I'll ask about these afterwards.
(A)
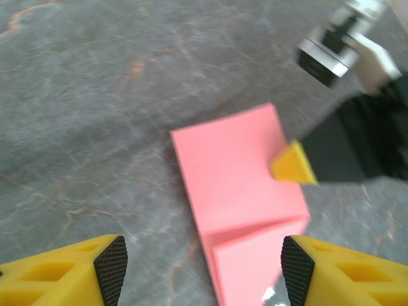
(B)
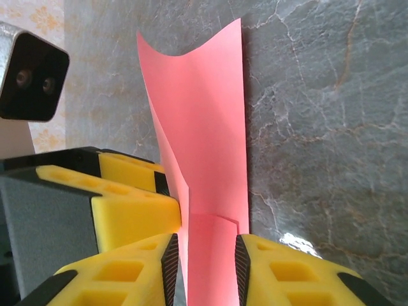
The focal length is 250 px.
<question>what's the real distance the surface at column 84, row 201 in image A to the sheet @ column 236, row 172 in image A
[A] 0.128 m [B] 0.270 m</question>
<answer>[A]</answer>
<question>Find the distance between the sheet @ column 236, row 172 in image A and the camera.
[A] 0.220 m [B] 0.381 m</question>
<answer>[A]</answer>
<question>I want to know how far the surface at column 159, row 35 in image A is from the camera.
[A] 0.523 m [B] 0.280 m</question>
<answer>[B]</answer>
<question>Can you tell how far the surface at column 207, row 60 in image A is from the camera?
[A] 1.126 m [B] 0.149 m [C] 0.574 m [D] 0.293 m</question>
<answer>[D]</answer>
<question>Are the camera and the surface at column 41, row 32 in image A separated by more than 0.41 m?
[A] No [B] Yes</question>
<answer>[A]</answer>
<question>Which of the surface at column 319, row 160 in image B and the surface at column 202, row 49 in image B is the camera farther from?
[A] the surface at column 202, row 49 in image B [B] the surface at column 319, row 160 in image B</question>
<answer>[A]</answer>
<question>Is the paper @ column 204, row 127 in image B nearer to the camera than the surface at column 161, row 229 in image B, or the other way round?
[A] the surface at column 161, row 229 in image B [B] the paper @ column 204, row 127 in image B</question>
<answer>[A]</answer>
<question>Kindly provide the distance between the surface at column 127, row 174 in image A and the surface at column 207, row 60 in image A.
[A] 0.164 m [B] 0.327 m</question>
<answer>[A]</answer>
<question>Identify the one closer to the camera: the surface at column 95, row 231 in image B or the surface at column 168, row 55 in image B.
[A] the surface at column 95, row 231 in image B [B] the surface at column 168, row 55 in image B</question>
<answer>[A]</answer>
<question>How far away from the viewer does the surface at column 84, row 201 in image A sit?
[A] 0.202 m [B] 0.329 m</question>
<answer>[A]</answer>
